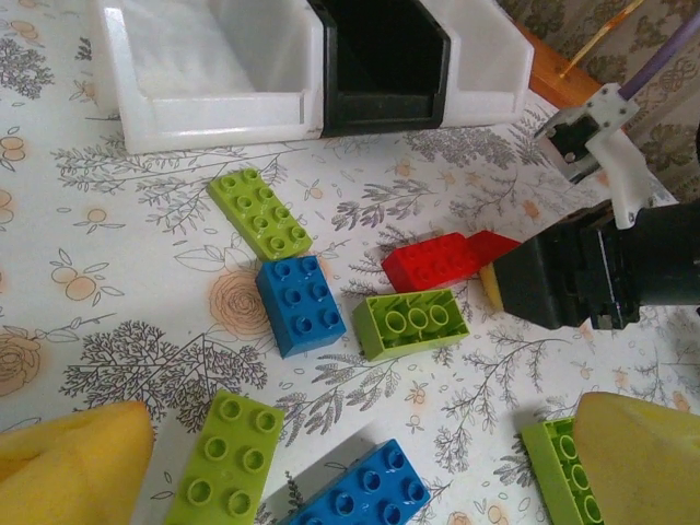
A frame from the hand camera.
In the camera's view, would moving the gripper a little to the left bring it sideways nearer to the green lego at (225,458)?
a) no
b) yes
b) yes
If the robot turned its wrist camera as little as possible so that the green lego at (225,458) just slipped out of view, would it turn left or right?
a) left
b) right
b) right
